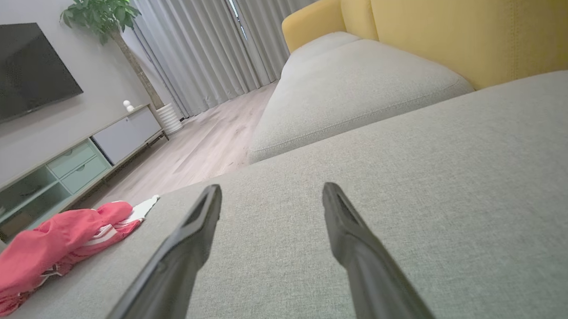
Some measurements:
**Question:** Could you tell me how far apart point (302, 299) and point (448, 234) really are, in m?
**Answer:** 0.125 m.

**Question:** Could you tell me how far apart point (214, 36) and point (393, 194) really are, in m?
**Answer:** 3.896 m.

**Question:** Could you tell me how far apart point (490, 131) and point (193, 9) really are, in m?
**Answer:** 3.989 m.

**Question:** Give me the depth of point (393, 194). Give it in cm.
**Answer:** 25.7 cm.

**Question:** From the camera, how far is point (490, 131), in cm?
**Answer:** 29.2 cm.

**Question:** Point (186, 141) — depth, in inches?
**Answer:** 103.2 in.

